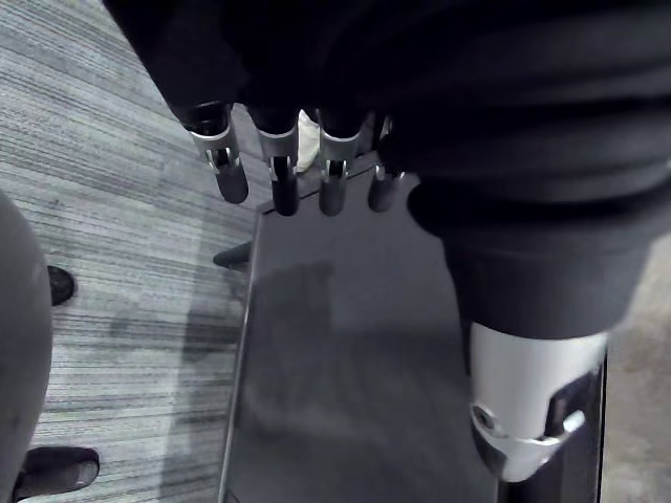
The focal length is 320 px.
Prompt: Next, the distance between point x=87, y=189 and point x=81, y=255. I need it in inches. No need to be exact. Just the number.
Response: 5

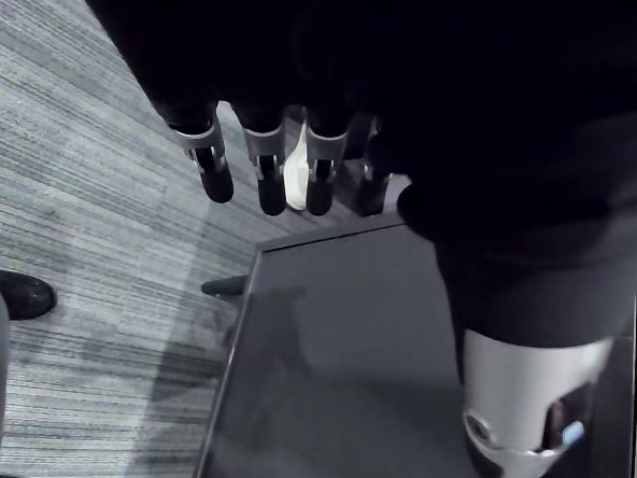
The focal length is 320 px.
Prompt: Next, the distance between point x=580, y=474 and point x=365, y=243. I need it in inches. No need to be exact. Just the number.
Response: 8

